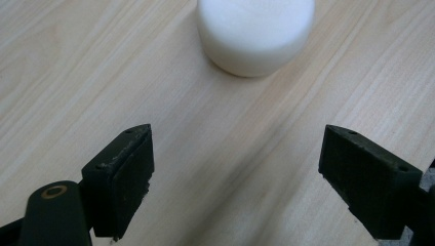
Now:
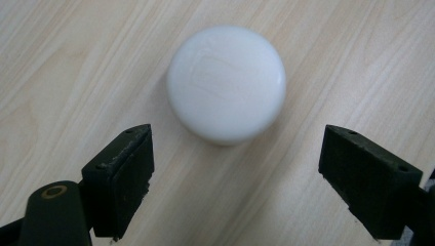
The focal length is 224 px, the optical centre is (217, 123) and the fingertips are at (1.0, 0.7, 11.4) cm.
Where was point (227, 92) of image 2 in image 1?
[258, 7]
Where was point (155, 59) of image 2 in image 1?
[183, 0]
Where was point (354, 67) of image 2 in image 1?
[376, 23]
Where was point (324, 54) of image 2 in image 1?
[348, 9]
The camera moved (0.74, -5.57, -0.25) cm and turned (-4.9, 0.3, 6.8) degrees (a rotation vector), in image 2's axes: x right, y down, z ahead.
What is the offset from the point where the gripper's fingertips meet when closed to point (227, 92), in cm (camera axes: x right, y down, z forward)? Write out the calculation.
Same point in image 1: (258, 7)
Lens distortion: small
With the camera's turn undone = (258, 7) rotated by (4.9, -0.3, -6.8) degrees = (243, -23)
Parallax in y = -23 − 92 = -115 px
Pixels from centre = -23 − 123 = -146 px
Depth = (focal length × move down − pixels from centre × move ahead) ÷ parallax = (224 × (-5.57) − (-146) × (-0.25)) ÷ (-115) = (-1247.68 − 36.5) ÷ (-115) = -1284.18 ÷ (-115) = 11.2 cm
Right of the camera = (x − centre x) × depth ÷ focal length = (227 − 217) × 11.2 ÷ 224 = 0.5 cm
Down from the camera = (y − centre y) × depth ÷ focal length = (92 − 123) × 11.2 ÷ 224 = -1.6 cm
From the fingertips = (right, down, depth) − fingertips = (0.5, -1.6, 11.2) − (1.0, 0.7, 11.4) = (-0.5, -2.3, -0.2) cm
Between the fingers? no
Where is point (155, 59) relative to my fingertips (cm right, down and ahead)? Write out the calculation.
Same point in image 1: (183, 0)
Lens distortion: small
With the camera's turn undone = (183, 0) rotated by (4.9, -0.3, -6.8) degrees = (164, -21)
Parallax in y = -21 − 59 = -80 px
Pixels from centre = -21 − 123 = -144 px
Depth = (focal length × move down − pixels from centre × move ahead) ÷ parallax = (224 × (-5.57) − (-144) × (-0.25)) ÷ (-80) = (-1247.68 − 36) ÷ (-80) = -1283.68 ÷ (-80) = 16.0 cm
Right of the camera = (x − centre x) × depth ÷ focal length = (155 − 217) × 16.0 ÷ 224 = -4.4 cm
Down from the camera = (y − centre y) × depth ÷ focal length = (59 − 123) × 16.0 ÷ 224 = -4.6 cm
From the fingertips = (right, down, depth) − fingertips = (-4.4, -4.6, 16.0) − (1.0, 0.7, 11.4) = (-5.4, -5.3, 4.6) cm
Between the fingers? no
